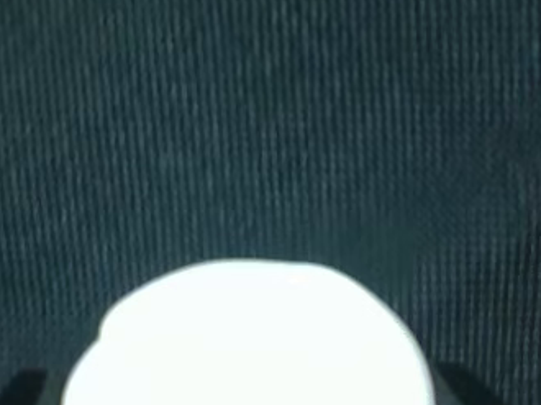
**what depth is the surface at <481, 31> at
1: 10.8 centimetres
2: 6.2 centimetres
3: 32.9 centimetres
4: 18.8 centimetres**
4

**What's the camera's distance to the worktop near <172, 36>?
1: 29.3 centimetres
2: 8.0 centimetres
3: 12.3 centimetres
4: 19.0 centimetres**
4

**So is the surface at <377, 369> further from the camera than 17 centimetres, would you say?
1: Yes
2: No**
2

